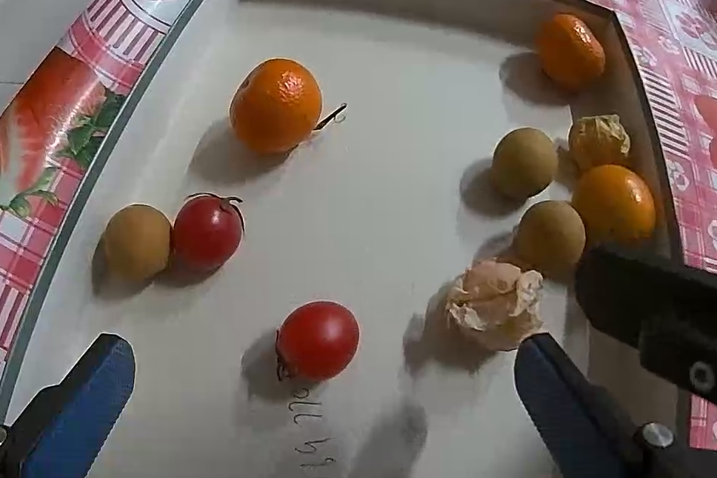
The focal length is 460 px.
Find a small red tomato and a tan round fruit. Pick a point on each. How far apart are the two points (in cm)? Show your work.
Small red tomato: at (320, 333), depth ~ 12.3 cm
Tan round fruit: at (521, 162), depth ~ 15.4 cm
Gap across the image ~ 8.9 cm
Depth gap = 15.4 - 12.3 = 3.1 cm
Straight-line distance = sqrt(gap across the image**2 + depth gap**2) = sqrt(8.9**2 + 3.1**2) = 9.4 cm
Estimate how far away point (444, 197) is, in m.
0.169
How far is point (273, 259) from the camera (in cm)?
15.6
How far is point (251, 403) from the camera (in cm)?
13.2
